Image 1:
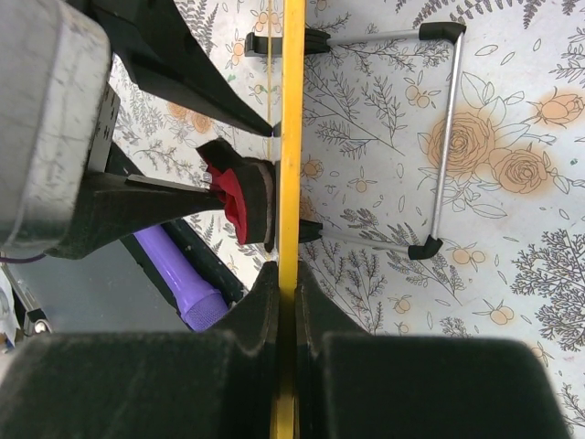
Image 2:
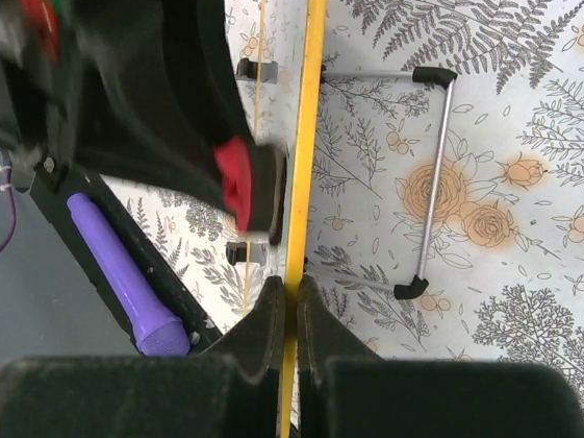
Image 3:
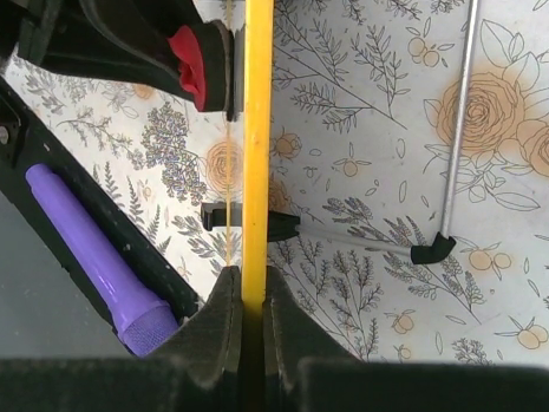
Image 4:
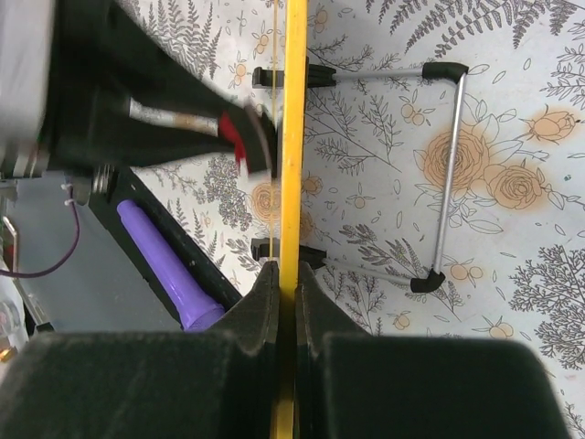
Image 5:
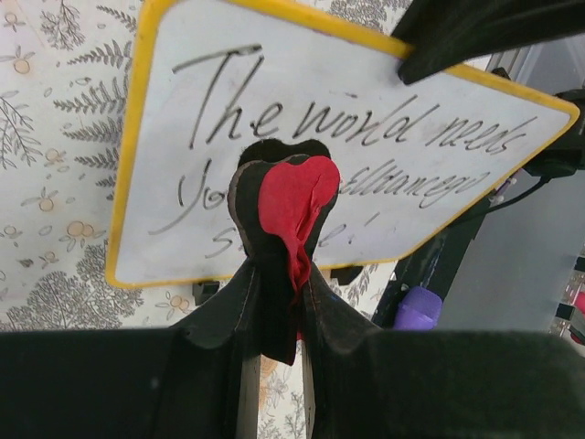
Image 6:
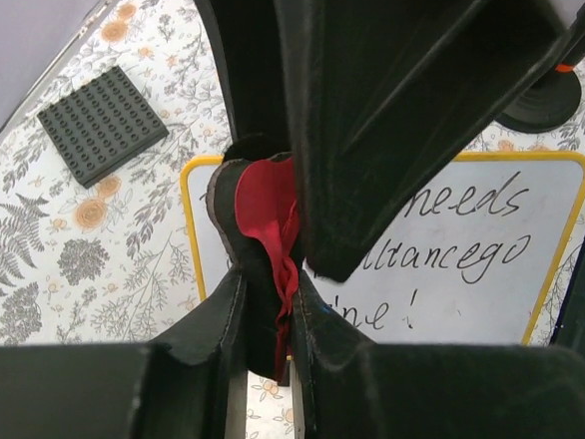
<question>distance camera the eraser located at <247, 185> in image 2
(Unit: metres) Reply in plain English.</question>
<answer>The eraser located at <247, 185> in image 2 sits about 0.153 meters away.</answer>
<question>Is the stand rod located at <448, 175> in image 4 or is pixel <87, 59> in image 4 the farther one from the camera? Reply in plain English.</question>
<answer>The stand rod located at <448, 175> in image 4 is more distant.</answer>
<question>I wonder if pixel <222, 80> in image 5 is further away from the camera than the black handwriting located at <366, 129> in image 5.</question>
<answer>nope</answer>
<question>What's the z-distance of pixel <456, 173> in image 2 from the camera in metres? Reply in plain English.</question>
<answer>That's 0.272 meters.</answer>
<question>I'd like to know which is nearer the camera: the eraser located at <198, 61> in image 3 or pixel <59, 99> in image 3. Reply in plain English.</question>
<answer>The eraser located at <198, 61> in image 3 is closest.</answer>
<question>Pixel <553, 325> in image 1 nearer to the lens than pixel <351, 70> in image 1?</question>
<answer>yep</answer>
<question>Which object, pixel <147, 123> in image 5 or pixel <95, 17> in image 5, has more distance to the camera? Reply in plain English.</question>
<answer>My answer is pixel <95, 17> in image 5.</answer>
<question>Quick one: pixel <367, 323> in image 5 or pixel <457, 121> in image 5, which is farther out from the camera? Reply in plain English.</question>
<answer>Pixel <457, 121> in image 5 is the farther one.</answer>
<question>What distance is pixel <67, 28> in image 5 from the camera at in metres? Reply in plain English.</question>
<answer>The camera is 0.232 meters from pixel <67, 28> in image 5.</answer>
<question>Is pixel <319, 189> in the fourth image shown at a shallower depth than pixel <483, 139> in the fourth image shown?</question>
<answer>nope</answer>
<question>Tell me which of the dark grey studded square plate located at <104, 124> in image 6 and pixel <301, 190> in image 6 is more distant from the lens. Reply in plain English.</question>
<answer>The dark grey studded square plate located at <104, 124> in image 6 sits farther back.</answer>
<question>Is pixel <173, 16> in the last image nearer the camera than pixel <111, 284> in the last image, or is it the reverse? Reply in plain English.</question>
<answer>Pixel <111, 284> in the last image, by the look of it.</answer>
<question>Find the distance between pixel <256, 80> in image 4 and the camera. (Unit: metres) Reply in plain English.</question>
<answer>Roughly 0.315 meters.</answer>
